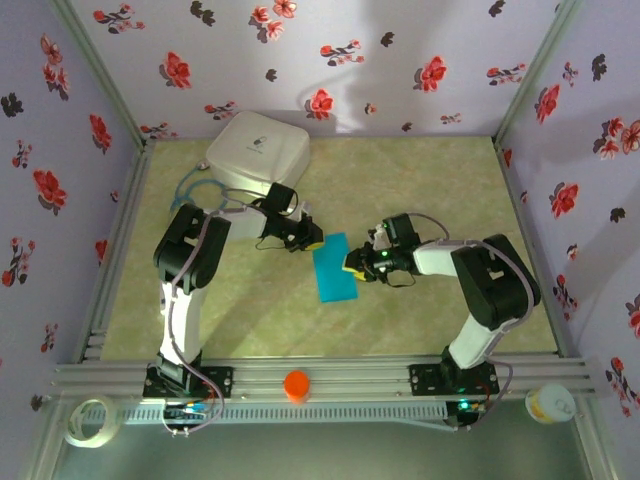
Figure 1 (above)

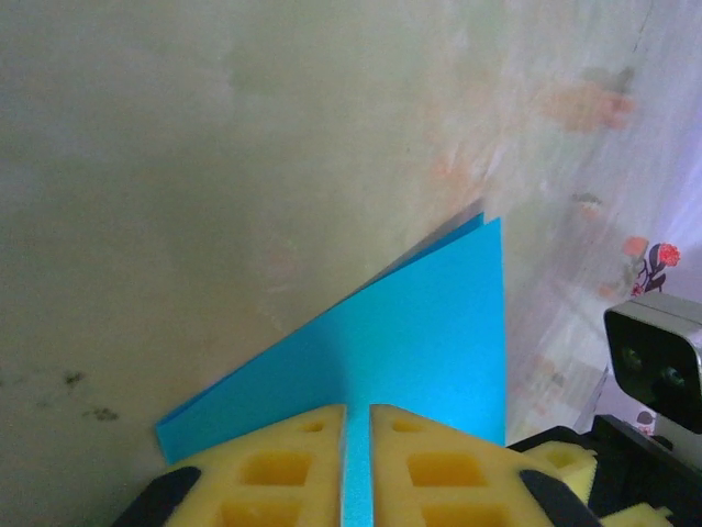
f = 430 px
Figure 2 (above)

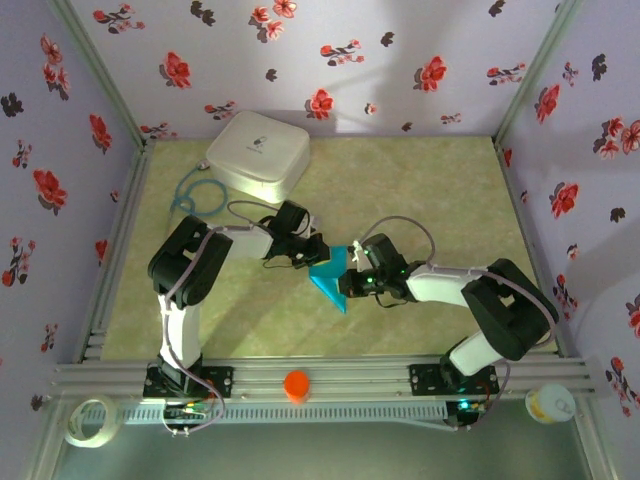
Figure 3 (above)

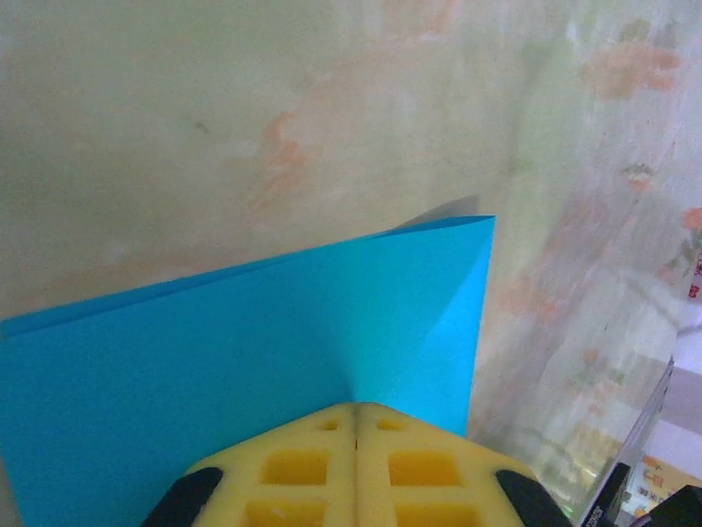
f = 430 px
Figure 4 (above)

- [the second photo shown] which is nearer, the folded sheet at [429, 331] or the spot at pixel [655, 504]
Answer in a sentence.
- In the depth comparison of the folded sheet at [429, 331] and the spot at pixel [655, 504], the closer one is the folded sheet at [429, 331].
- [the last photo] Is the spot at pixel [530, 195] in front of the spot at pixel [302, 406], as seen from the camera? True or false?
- False.
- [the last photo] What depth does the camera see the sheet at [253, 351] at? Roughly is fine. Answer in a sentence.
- The distance between the lens and the sheet at [253, 351] is 7 cm.
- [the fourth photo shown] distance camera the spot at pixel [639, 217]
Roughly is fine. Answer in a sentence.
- The spot at pixel [639, 217] lies at roughly 24 cm from the camera.
